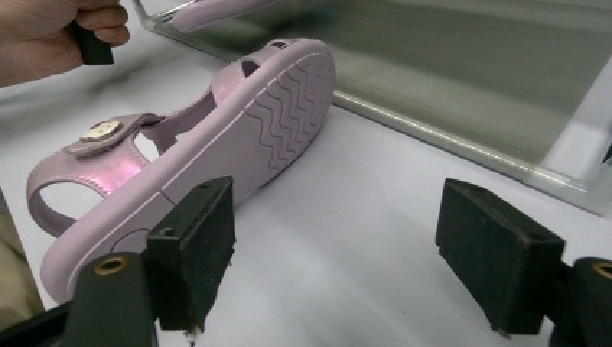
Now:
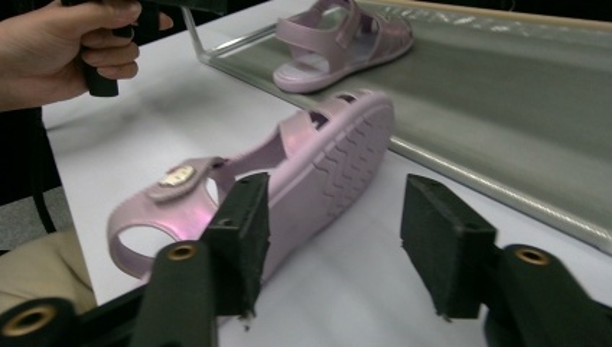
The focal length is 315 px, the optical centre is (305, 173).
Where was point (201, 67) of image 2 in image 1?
[148, 35]
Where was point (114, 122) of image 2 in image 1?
[50, 94]
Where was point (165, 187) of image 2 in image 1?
[87, 141]
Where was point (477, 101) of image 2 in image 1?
[421, 55]
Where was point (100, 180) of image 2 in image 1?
[35, 154]
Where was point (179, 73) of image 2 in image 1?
hidden
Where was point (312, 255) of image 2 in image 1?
[257, 208]
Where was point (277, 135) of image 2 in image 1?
[211, 87]
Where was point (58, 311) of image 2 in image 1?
on the gripper
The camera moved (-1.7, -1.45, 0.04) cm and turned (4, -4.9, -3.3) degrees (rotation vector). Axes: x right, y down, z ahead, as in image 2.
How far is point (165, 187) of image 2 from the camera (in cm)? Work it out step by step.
Match in image 1: (87, 141)
Lens distortion: small
Without the rotation = (87, 141) rotated by (-4, 4.9, 3.3) degrees = (127, 153)
Parallax in x = 127 - 165 = -38 px
Pixels from centre = 127 - 305 = -178 px
Depth = (focal length × move right - pixels from centre × move ahead) / parallax = (315 × (-1.7) - (-178) × 0.04) / (-38) = (-535.5 - (-7.12)) / (-38) = -528.38 / (-38) = 13.9 cm
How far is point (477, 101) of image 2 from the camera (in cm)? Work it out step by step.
Match in image 1: (421, 55)
Lens distortion: small
Without the rotation = (421, 55) rotated by (-4, 4.9, 3.3) degrees = (456, 83)
Parallax in x = 456 - 477 = -21 px
Pixels from centre = 456 - 305 = 151 px
Depth = (focal length × move right - pixels from centre × move ahead) / parallax = (315 × (-1.7) - 151 × 0.04) / (-21) = (-535.5 - 6.04) / (-21) = -541.54 / (-21) = 25.8 cm
